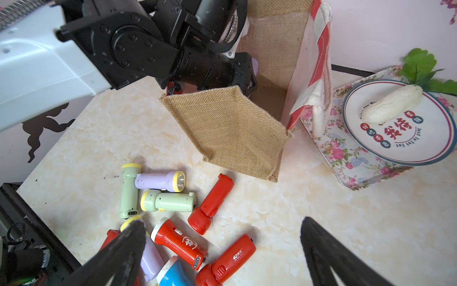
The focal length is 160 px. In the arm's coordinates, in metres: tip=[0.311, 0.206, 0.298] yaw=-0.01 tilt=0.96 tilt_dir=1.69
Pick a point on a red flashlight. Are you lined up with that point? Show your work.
Red flashlight: pixel (199, 219)
Where the gripper would land, going straight down: (246, 229)
Offset right in the image ≈ -0.094 m
Offset up in the image ≈ 0.015 m
Image right, in the arm's axes = (cos(yaw), sin(yaw)) = (cos(-0.01), sin(-0.01)) = (1.000, -0.010)
Image up, in the arm's axes = (-sin(yaw), cos(yaw)) = (0.010, 1.000)
Move = offset right × image right + offset up × image up = -0.094 × (1.000, -0.010) + 0.015 × (0.010, 1.000) = (-0.094, 0.016) m
New position = tip + move = (0.311, 0.206) + (-0.094, 0.016) = (0.217, 0.222) m
Length of the move = √((-0.094)² + 0.016²) = 0.095 m
Lined up (within 0.02 m)? 0.095 ≥ 0.02, so no
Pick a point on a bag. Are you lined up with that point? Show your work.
Bag: pixel (232, 126)
Where the gripper would land, going straight down: (246, 229)
Offset right in the image ≈ -0.006 m
Offset up in the image ≈ 0.137 m
Image right, in the arm's axes = (cos(yaw), sin(yaw)) = (cos(-0.01), sin(-0.01)) = (1.000, -0.010)
Image up, in the arm's axes = (-sin(yaw), cos(yaw)) = (0.010, 1.000)
Move = offset right × image right + offset up × image up = -0.006 × (1.000, -0.010) + 0.137 × (0.010, 1.000) = (-0.005, 0.137) m
New position = tip + move = (0.311, 0.206) + (-0.005, 0.137) = (0.306, 0.343) m
Length of the move = √((-0.005)² + 0.137²) = 0.137 m
Lined up (within 0.02 m)? 0.137 ≥ 0.02, so no
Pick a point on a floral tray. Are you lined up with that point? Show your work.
Floral tray: pixel (359, 169)
Where the gripper would land, going straight down: (246, 229)
Offset right in the image ≈ 0.251 m
Offset up in the image ≈ 0.111 m
Image right, in the arm's axes = (cos(yaw), sin(yaw)) = (cos(-0.01), sin(-0.01)) = (1.000, -0.010)
Image up, in the arm's axes = (-sin(yaw), cos(yaw)) = (0.010, 1.000)
Move = offset right × image right + offset up × image up = 0.251 × (1.000, -0.010) + 0.111 × (0.010, 1.000) = (0.252, 0.108) m
New position = tip + move = (0.311, 0.206) + (0.252, 0.108) = (0.563, 0.314) m
Length of the move = √(0.252² + 0.108²) = 0.274 m
Lined up (within 0.02 m)? 0.274 ≥ 0.02, so no
